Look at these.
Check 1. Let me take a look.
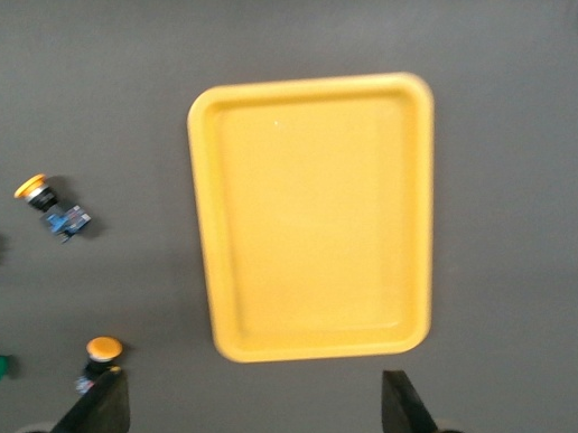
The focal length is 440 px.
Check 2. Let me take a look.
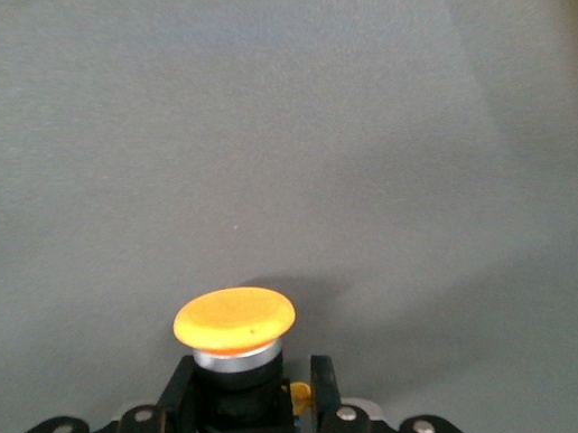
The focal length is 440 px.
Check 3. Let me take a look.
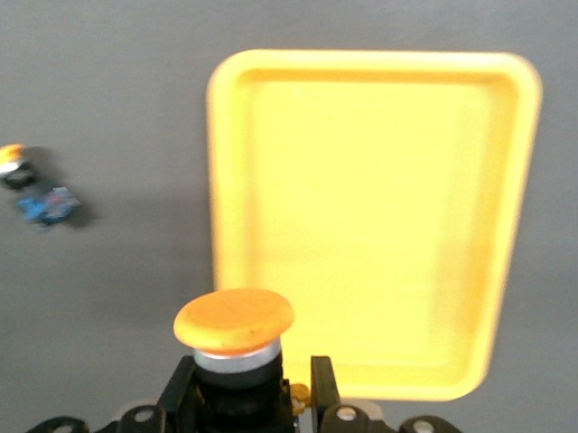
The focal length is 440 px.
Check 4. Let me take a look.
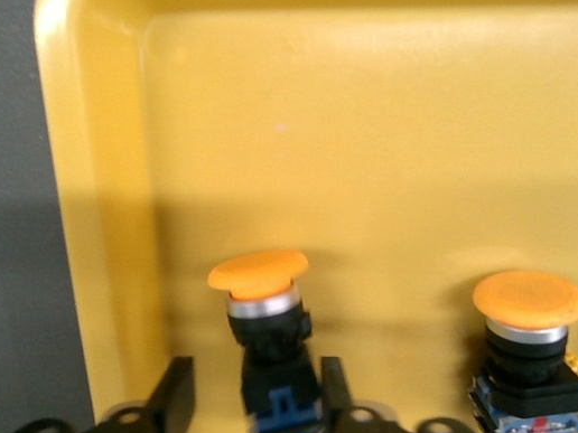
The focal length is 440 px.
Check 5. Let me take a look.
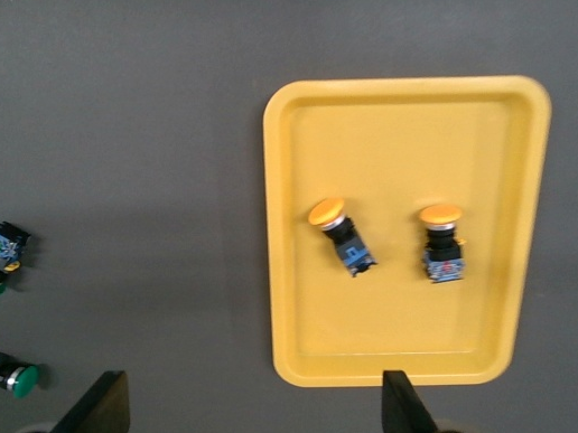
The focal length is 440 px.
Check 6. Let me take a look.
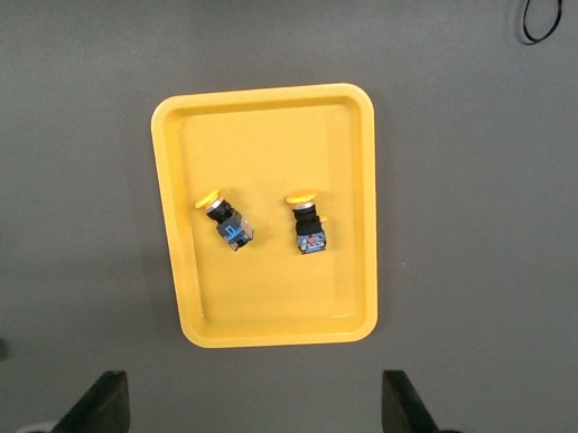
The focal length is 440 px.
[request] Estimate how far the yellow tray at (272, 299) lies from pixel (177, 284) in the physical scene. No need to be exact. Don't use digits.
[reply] Thirteen centimetres.
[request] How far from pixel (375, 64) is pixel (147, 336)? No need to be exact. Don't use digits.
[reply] Forty-eight centimetres.
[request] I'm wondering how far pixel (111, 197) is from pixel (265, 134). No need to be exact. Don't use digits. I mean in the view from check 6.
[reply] Twenty-two centimetres.
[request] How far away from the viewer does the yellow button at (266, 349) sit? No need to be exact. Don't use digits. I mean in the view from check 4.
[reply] Sixteen centimetres.
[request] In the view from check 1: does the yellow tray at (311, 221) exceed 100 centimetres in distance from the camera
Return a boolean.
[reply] False
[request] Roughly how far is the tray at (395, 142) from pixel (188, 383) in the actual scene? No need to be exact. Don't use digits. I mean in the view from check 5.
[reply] Thirty-eight centimetres.
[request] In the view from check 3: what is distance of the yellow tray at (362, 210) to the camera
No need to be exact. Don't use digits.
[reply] Forty-one centimetres.
